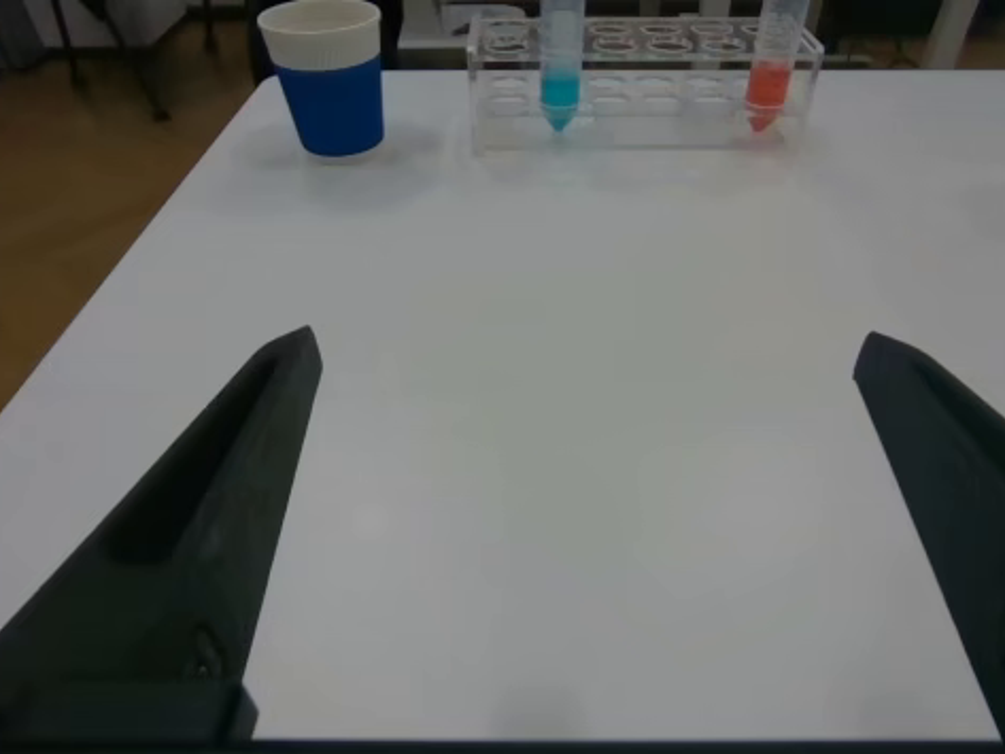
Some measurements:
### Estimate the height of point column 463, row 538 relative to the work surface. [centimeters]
Roughly 0.0 cm.

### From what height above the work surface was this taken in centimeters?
Roughly 22.8 cm.

